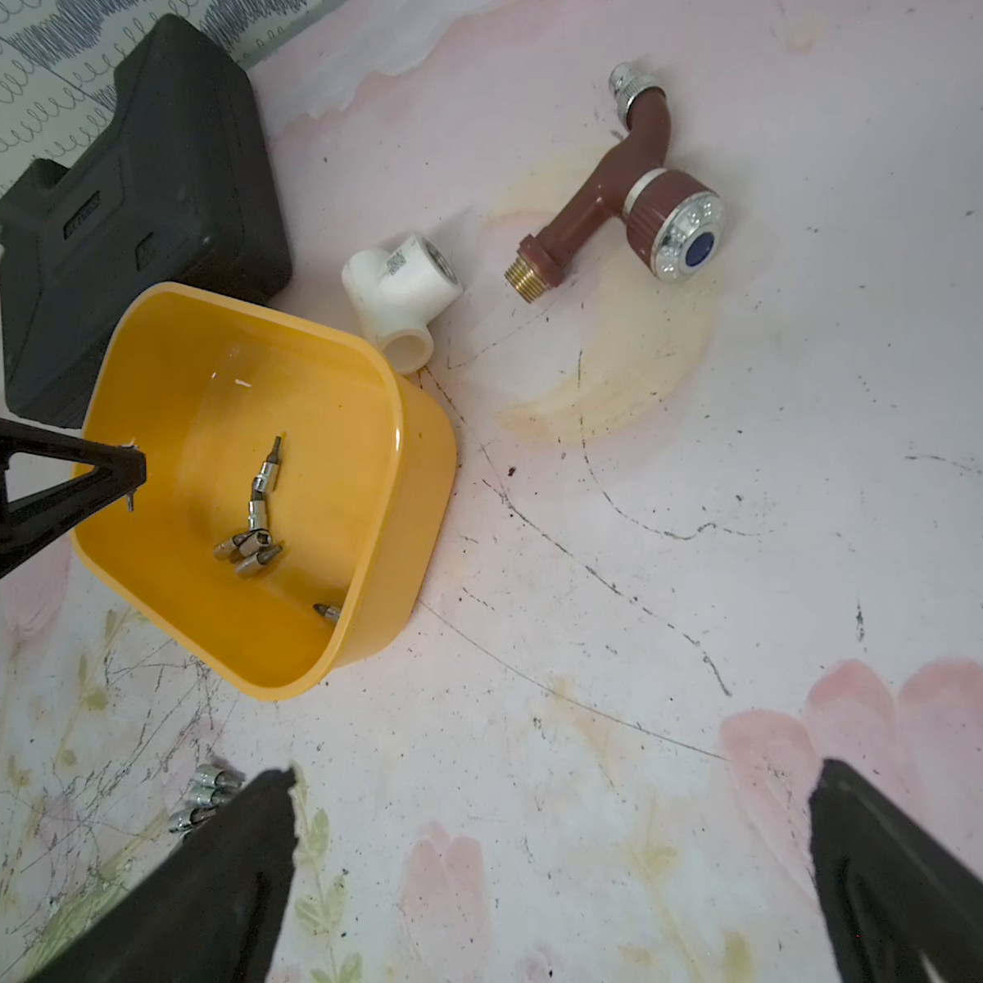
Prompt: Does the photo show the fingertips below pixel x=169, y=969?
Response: No.

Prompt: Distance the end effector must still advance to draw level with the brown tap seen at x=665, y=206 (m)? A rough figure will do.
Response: 0.19 m.

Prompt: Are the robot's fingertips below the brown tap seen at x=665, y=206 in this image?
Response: Yes.

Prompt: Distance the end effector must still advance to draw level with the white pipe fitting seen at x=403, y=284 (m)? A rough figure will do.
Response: 0.24 m.

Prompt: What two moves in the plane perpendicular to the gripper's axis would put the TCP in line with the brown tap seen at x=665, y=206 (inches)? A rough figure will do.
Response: 2 in right, 3 in up.

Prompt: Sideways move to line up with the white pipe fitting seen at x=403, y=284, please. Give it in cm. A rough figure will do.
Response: 8 cm left.

